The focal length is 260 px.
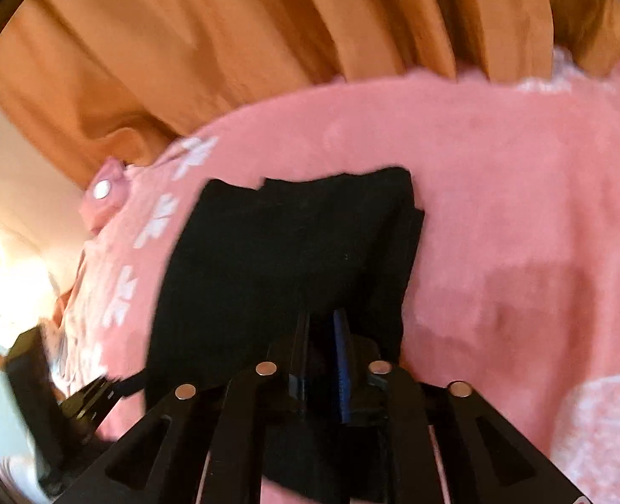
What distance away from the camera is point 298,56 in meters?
0.266

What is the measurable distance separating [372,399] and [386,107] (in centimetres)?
28.5

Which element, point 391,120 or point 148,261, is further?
point 148,261

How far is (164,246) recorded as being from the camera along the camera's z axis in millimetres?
308

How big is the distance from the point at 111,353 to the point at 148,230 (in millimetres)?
197

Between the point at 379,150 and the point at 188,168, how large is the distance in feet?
1.029

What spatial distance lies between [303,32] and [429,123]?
7.77 inches

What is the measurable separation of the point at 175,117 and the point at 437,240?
439 millimetres

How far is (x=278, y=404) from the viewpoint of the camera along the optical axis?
6.7 centimetres

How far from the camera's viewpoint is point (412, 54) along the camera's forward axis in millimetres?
251

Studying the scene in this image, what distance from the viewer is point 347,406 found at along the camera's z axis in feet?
0.212

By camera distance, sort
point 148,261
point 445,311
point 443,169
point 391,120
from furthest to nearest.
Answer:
point 148,261 > point 391,120 > point 443,169 > point 445,311

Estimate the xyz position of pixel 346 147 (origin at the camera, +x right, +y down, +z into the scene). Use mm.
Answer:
(35, -105, 246)

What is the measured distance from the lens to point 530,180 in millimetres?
143

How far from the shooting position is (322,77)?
0.312m

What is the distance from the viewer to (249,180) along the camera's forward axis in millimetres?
285

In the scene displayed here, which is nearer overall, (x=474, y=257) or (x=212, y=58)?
(x=474, y=257)

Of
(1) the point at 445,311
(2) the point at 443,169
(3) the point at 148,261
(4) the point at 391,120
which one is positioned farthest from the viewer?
(3) the point at 148,261

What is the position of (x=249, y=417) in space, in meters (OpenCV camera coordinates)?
(-0.016, 0.042, 0.056)

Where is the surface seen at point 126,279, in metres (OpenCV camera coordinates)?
(-0.282, 0.042, 0.327)

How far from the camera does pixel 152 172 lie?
0.468 metres

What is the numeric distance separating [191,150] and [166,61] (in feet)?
0.582

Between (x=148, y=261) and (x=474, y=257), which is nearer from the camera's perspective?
(x=474, y=257)
